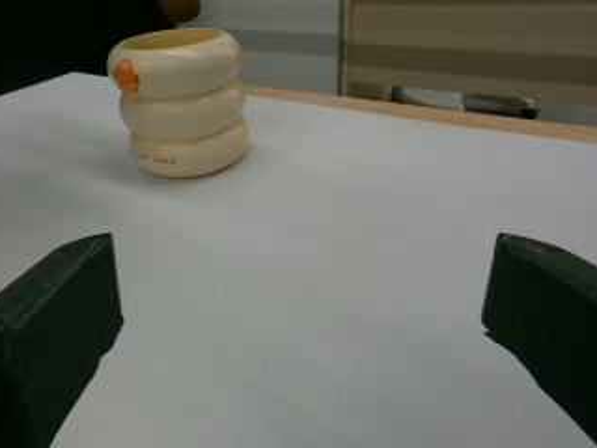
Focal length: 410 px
Prompt: what depth is the cup seen at [181, 103] at
(in meters) A rough figure will do. Reply in plain English.
Response: Seen from the camera, the cup seen at [181, 103] lies at a depth of 0.29 m.

Prompt: Could you figure out which of point [252, 295] and point [512, 66] is farther away? Reply in plain English.
Response: When point [252, 295] and point [512, 66] are compared by camera distance, the farther is point [512, 66].

Prompt: Say the depth of point [430, 219]. (in meters) A rough figure will do. Reply in plain English.
Response: From the viewpoint of this photo, point [430, 219] is 0.27 m away.

Prompt: depth from camera for point [168, 140]
(in meters) A rough figure will do. Reply in plain English.
Response: Measured from the camera, point [168, 140] is 0.30 m away.

Prompt: Which is more close to camera, point [508, 299] or point [448, 116]? Reply in plain English.
Response: In the comparison between point [508, 299] and point [448, 116], the closer to the camera is point [508, 299].

Prompt: Point [265, 295] — depth? (in meters) A rough figure will do. Reply in plain English.
Response: In camera coordinates, point [265, 295] has a depth of 0.22 m.

